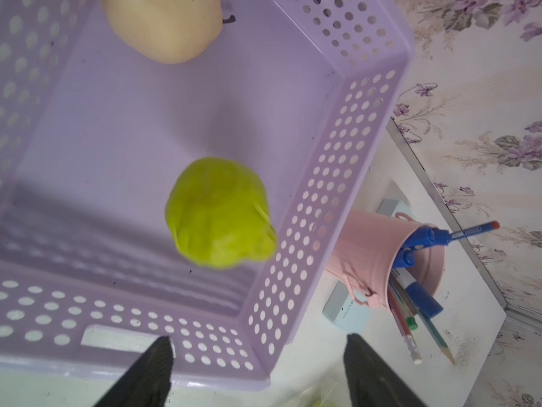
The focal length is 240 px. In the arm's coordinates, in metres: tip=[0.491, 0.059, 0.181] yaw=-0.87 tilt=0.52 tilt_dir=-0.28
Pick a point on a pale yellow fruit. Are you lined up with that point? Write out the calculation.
Pale yellow fruit: at (163, 25)
Going straight down, the gripper lands at: (188, 234)
Gap right in the image: about -0.017 m
Gap up in the image: about 0.152 m
Image right, in the arm's axes = (cos(yaw), sin(yaw)) = (cos(-0.87), sin(-0.87)) = (0.645, -0.764)
Image up, in the arm's axes = (-sin(yaw), cos(yaw)) = (0.764, 0.645)
Move = gap right * image right + gap up * image up = -0.017 * (0.645, -0.764) + 0.152 * (0.764, 0.645) = (0.105, 0.111) m
Goal = tip + move = (0.491, 0.059) + (0.105, 0.111) = (0.596, 0.170) m
Length of the move = sqrt(0.105^2 + 0.111^2) = 0.153 m
Lined up (within 0.02 m)? 0.153 >= 0.02, so no
